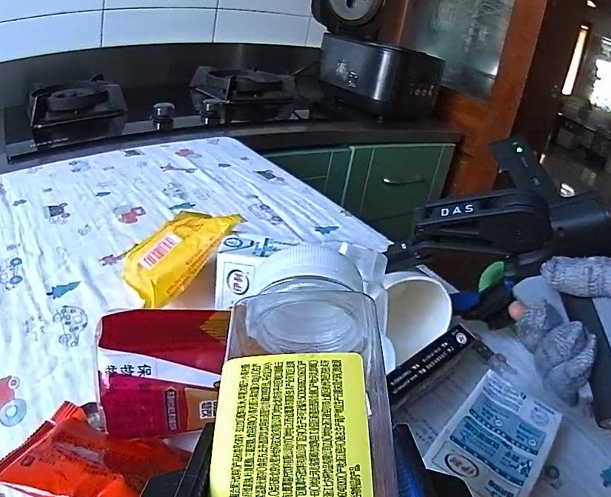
how far between the spot at (325,275) and the cup seen at (415,301)
(Unit: centimeters) Answer: Around 19.4 cm.
Is the flattened blue-and-white carton seen at (497,441) or is the orange packet seen at (81,457) the farther one from the camera? Answer: The flattened blue-and-white carton sits farther back.
How far apart, point to point, are the red-and-white pouch seen at (155,368) and the flattened blue-and-white carton seen at (497,441) (centimeters)? Answer: Around 19.6 cm, point to point.
is the cup seen at (415,301) nearer to camera compared to the red-and-white pouch seen at (155,368)
Yes or no? Answer: no
Distance from camera to the yellow packet seen at (177,255): does it exceed 50 cm? Yes or no? Answer: no
